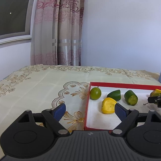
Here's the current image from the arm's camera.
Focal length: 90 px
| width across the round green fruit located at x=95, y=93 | 3.4cm. |
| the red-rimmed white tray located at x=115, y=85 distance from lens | 30.8cm. |
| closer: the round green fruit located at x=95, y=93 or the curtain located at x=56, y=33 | The round green fruit. |
